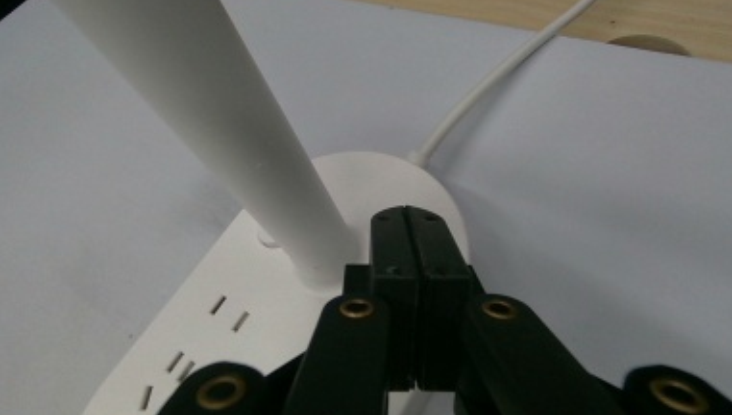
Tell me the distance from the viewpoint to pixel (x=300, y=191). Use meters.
Its depth is about 0.108 m.
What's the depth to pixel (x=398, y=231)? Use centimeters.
9.2 cm.
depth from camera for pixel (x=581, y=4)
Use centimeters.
23.0 cm.
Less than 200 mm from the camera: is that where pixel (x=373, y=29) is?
no
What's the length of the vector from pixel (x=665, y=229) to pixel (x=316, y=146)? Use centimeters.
Roughly 16.2 cm in a straight line.
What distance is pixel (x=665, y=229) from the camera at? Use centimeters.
Roughly 16.0 cm from the viewpoint.
